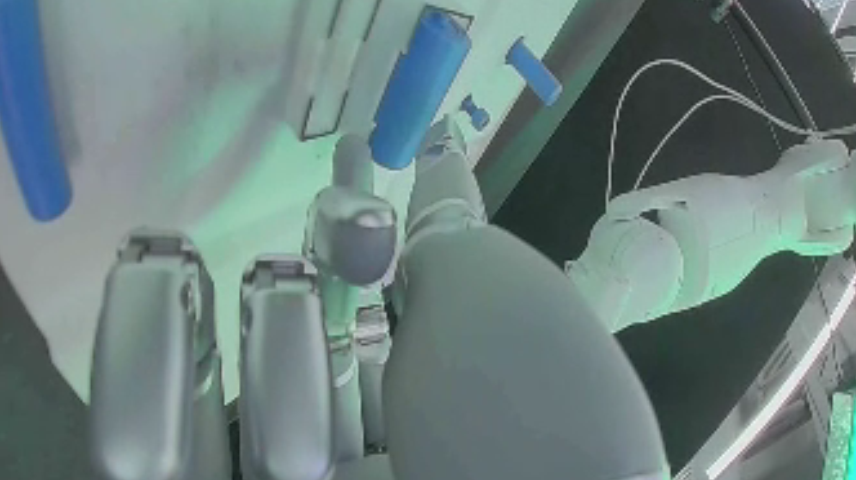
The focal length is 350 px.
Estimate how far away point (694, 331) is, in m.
0.838
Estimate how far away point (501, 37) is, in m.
0.218
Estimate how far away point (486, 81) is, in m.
0.245
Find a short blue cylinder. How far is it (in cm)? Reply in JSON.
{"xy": [418, 83], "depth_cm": 13.9}
